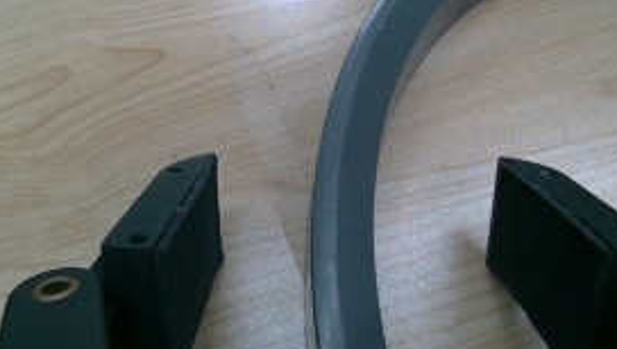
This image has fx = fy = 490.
Depth comparison of the spot at 361,46 and the spot at 221,87: the farther is the spot at 221,87.
The camera sees the spot at 413,109 at a depth of 13 centimeters.
The camera's distance to the spot at 556,261 comes out to 7 centimeters.
From the lens, the spot at 218,130 is about 12 centimeters away.
A straight line from the spot at 373,273 to the spot at 221,87 would be 7 centimeters long.
The camera depth at the spot at 373,273 is 9 centimeters.
The distance of the spot at 556,261 from the spot at 413,109 is about 6 centimeters.
